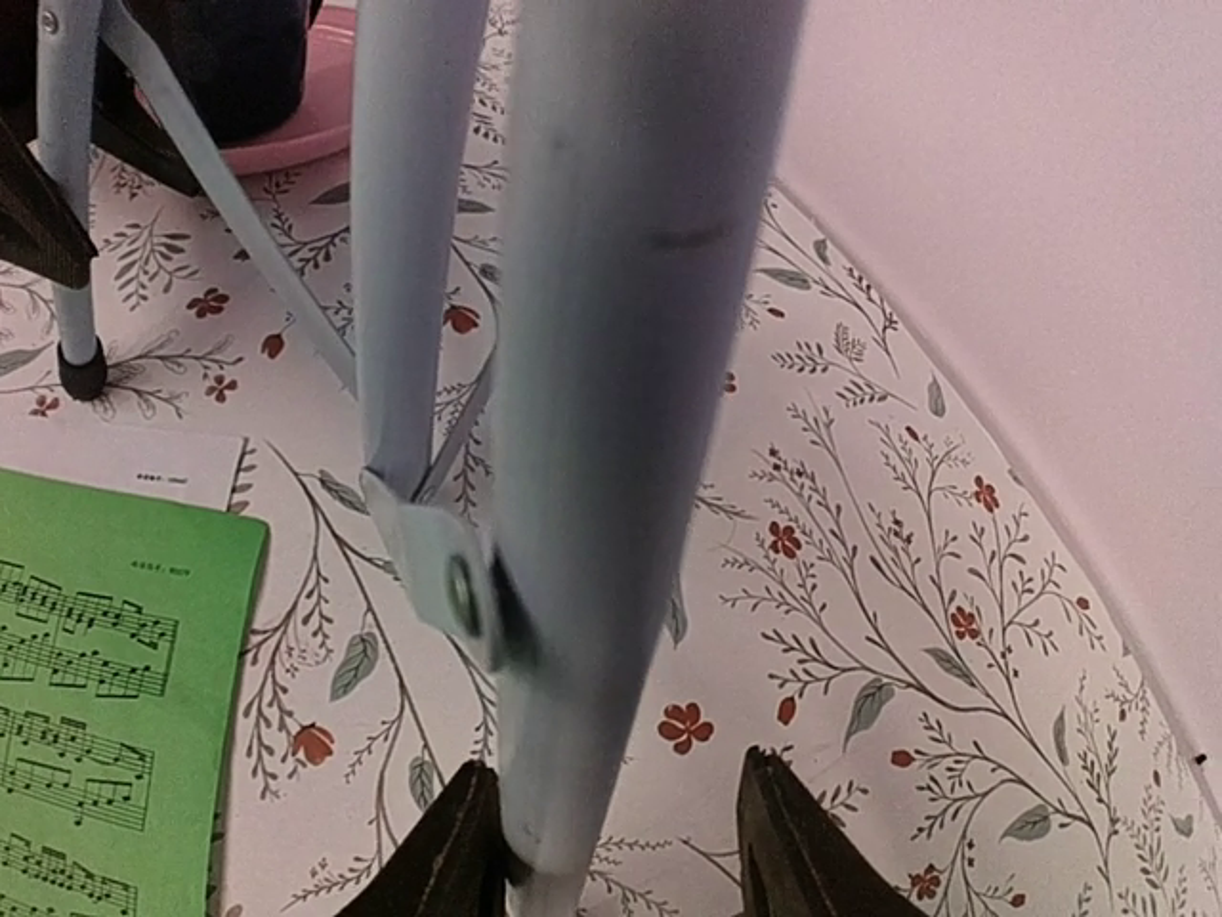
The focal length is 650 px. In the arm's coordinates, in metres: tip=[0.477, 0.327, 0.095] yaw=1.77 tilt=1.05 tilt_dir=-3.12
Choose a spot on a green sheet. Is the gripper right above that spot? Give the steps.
Green sheet: at (125, 591)
Spot straight below the gripper: (532, 809)
Error right in the picture ≈ -0.130 m
Error up in the picture ≈ 0.047 m
Picture right, in the arm's axes = (cos(yaw), sin(yaw)) = (cos(1.77), sin(1.77)) = (-0.198, 0.980)
Picture up, in the arm's axes = (-sin(yaw), cos(yaw)) = (-0.980, -0.198)
Move = error right × picture right + error up × picture up = -0.130 × (-0.198, 0.980) + 0.047 × (-0.980, -0.198) = (-0.020, -0.137) m
Goal = tip + move = (0.477, 0.327) + (-0.020, -0.137) = (0.457, 0.190) m
Length of the move = √((-0.020)² + (-0.137)²) = 0.138 m
Lined up (within 0.02 m)? 0.138 ≥ 0.02, so no
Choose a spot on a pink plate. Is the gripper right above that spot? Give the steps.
Pink plate: at (333, 29)
Spot straight below the gripper: (532, 809)
Error right in the picture ≈ -0.165 m
Error up in the picture ≈ 0.412 m
Picture right, in the arm's axes = (cos(yaw), sin(yaw)) = (cos(1.77), sin(1.77)) = (-0.198, 0.980)
Picture up, in the arm's axes = (-sin(yaw), cos(yaw)) = (-0.980, -0.198)
Move = error right × picture right + error up × picture up = -0.165 × (-0.198, 0.980) + 0.412 × (-0.980, -0.198) = (-0.371, -0.243) m
Goal = tip + move = (0.477, 0.327) + (-0.371, -0.243) = (0.106, 0.084) m
Length of the move = √((-0.371)² + (-0.243)²) = 0.443 m
Lined up (within 0.02 m)? 0.443 ≥ 0.02, so no
